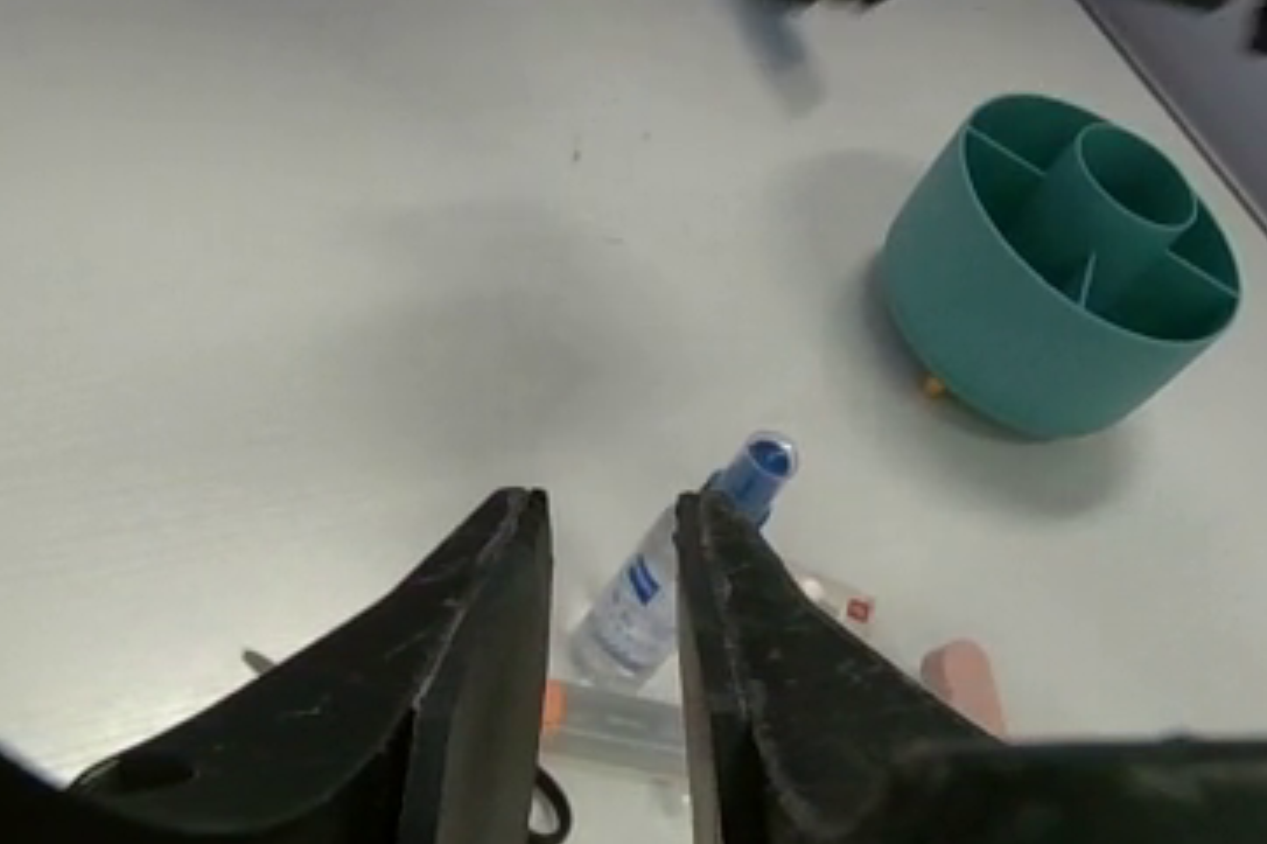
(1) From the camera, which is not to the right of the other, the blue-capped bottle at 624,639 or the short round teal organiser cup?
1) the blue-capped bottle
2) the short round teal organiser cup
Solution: 1
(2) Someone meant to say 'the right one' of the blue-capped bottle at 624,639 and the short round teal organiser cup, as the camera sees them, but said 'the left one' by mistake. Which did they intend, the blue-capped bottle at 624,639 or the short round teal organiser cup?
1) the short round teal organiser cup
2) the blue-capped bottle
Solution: 1
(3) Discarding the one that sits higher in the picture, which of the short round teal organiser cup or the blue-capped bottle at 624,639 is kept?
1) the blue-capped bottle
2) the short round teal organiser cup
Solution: 1
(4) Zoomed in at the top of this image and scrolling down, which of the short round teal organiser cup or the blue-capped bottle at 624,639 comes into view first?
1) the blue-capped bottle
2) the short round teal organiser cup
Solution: 2
